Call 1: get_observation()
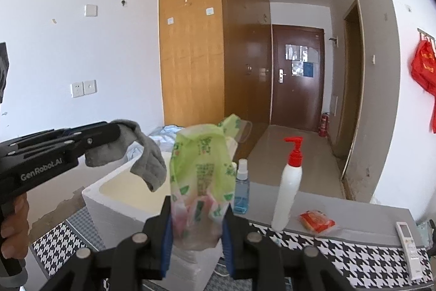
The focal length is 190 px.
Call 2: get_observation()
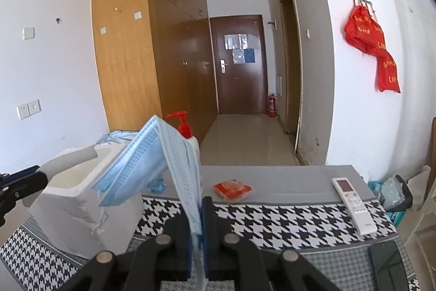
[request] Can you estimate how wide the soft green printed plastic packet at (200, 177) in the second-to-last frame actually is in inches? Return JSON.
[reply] {"answer_in": 1.4}
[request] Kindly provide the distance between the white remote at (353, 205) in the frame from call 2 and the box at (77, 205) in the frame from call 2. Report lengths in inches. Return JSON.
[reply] {"answer_in": 19.5}
